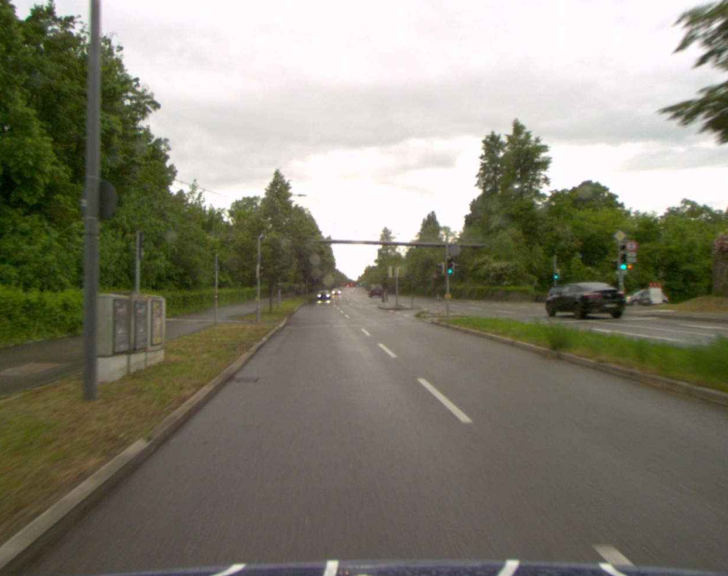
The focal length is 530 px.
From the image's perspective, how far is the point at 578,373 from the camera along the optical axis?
409 inches

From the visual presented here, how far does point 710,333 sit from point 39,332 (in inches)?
817

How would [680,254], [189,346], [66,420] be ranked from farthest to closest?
1. [680,254]
2. [189,346]
3. [66,420]

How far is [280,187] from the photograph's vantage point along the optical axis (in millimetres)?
34429

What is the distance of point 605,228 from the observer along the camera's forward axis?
5460 cm

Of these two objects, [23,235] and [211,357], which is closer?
[211,357]

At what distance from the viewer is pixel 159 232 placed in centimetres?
2601

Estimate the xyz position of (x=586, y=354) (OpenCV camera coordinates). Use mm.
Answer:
(4562, 1379, 11313)

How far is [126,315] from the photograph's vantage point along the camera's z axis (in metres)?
8.94

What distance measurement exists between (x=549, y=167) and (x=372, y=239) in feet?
70.3

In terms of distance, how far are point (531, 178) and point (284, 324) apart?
44784 millimetres

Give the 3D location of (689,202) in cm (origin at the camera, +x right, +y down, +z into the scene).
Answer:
(4581, -1203, 7879)

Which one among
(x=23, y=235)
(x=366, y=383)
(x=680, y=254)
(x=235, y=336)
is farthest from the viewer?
(x=680, y=254)

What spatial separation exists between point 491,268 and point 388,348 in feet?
127

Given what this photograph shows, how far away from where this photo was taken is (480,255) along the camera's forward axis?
56.1 metres

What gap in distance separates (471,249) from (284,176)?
108 ft

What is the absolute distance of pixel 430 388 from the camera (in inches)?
352

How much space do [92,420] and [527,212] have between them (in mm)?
58197

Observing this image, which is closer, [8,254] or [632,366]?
[632,366]

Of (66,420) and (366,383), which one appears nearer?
(66,420)

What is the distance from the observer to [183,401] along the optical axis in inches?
300

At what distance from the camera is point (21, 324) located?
44.6 ft

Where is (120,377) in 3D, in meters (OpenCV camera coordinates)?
(-4.07, 1.49, 8.60)
